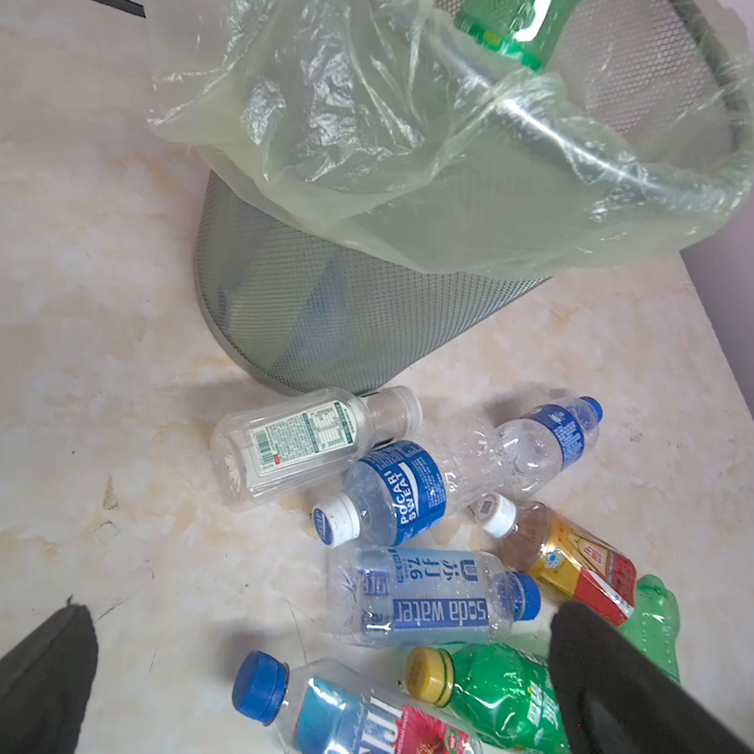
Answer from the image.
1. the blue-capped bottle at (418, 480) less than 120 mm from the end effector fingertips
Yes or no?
no
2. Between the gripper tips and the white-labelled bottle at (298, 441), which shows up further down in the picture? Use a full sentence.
In the picture, the gripper tips appear further down.
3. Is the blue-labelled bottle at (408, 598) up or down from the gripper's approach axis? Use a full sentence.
For pointing at the blue-labelled bottle at (408, 598), the required vertical shift in the tool frame is down.
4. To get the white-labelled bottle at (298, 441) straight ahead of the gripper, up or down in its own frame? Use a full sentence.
In gripper coordinates, the vertical direction toward the white-labelled bottle at (298, 441) is down.
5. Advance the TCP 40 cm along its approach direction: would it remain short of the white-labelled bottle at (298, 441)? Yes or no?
no
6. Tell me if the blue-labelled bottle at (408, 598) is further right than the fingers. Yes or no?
yes
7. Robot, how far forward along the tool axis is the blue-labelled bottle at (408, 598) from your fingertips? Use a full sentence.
The blue-labelled bottle at (408, 598) lies ahead of the gripper tips, along the gripper axis, by 152 mm.
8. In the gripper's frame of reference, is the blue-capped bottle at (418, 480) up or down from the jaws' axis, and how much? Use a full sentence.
The TCP, moving up or down in the gripper frame to center on the blue-capped bottle at (418, 480), needs to go 135 mm down.
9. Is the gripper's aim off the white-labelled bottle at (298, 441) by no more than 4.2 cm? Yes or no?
no
